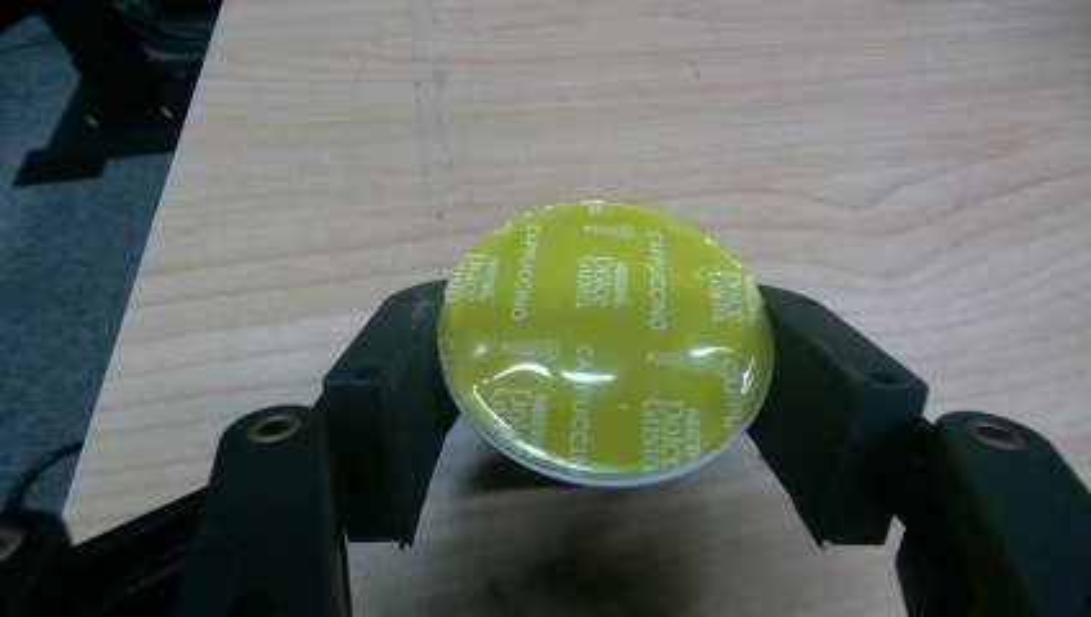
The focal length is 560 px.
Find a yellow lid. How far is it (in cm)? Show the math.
Pixel: (608, 335)
Opposite edges: (441, 343), (770, 343)
Size in the image = 770 − 441 = 329 px
True size ≈ 5.3 cm
Distance from the camera = focal length × true size ÷ size in the image = 560 × 5.3 ÷ 329 = 9.0 cm
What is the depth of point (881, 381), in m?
0.073
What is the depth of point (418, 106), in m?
0.189
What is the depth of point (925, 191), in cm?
16.3
